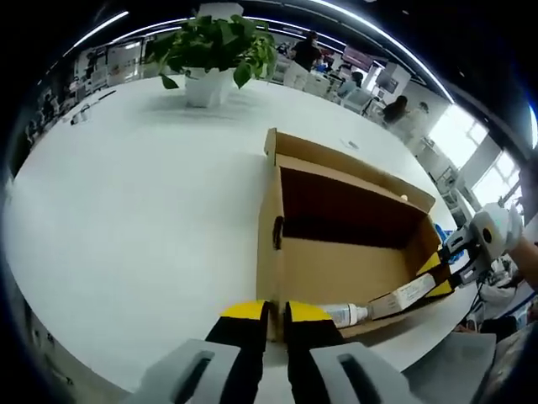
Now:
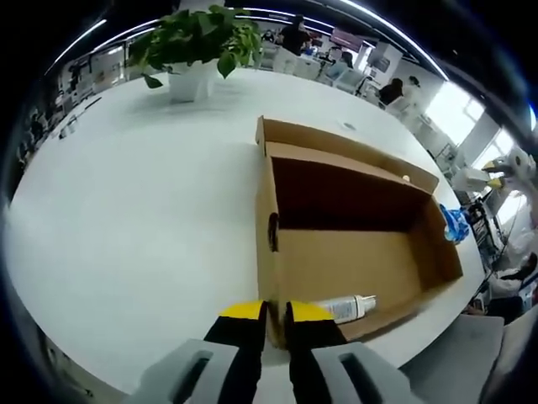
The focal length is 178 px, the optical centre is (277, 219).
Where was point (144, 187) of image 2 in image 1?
[153, 184]
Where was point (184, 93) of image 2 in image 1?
[198, 99]
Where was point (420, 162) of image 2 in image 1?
[419, 182]
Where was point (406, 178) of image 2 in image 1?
[404, 197]
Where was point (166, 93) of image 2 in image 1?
[182, 96]
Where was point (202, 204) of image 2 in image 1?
[209, 207]
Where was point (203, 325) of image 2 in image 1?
[201, 321]
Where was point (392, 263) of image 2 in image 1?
[386, 277]
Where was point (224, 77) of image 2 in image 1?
[239, 86]
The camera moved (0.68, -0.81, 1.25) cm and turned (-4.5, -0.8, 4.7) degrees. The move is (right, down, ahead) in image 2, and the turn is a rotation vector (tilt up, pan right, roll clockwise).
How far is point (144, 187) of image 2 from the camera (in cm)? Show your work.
Match in image 1: (153, 184)
Lens distortion: too large to triangulate
Depth: about 20.7 cm
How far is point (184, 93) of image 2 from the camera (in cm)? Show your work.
Match in image 1: (198, 99)
Lens distortion: too large to triangulate
Depth: about 34.0 cm
